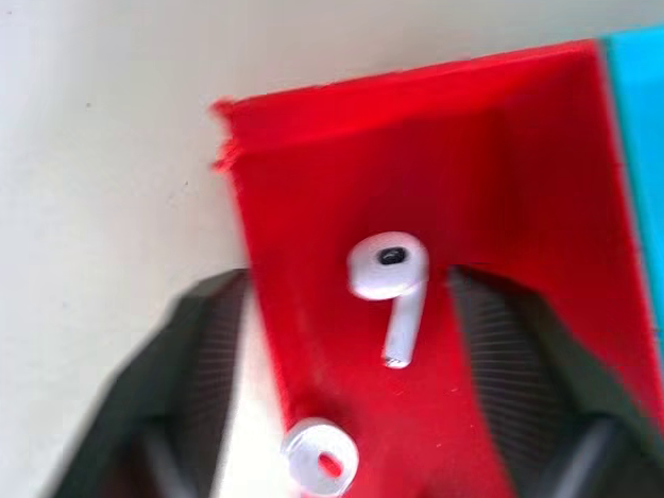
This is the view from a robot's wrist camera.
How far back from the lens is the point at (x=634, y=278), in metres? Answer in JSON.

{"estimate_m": 0.086}

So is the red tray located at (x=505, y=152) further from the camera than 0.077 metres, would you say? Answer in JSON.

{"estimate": true}

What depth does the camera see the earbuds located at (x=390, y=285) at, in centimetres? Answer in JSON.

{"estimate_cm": 9.8}

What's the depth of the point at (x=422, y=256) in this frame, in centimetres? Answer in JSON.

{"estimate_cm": 10.1}

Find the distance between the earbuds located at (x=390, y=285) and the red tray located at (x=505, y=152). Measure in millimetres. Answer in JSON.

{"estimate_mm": 46}

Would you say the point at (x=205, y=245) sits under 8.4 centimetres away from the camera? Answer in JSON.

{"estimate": false}

